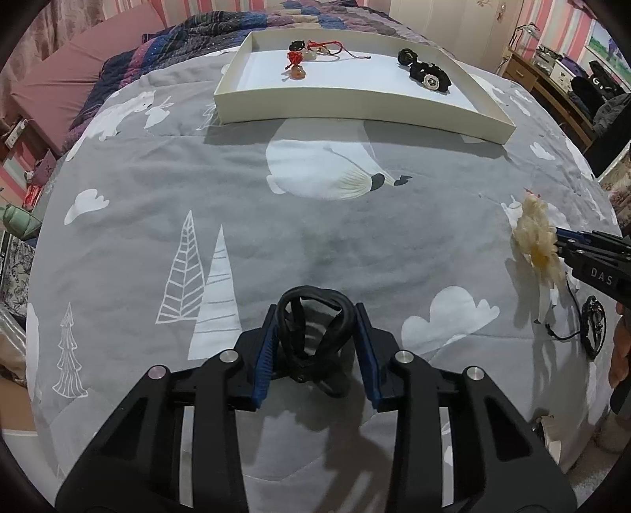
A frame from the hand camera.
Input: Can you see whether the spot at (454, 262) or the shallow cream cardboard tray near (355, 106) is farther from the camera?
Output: shallow cream cardboard tray near (355, 106)
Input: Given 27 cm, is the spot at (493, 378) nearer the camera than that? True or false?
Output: true
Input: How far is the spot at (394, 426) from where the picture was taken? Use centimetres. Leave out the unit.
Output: 10.7
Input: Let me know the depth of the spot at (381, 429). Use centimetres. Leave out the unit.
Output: 10.7
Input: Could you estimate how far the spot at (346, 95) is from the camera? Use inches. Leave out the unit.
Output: 7.0
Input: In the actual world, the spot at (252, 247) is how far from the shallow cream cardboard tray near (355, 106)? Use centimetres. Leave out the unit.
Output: 15.3
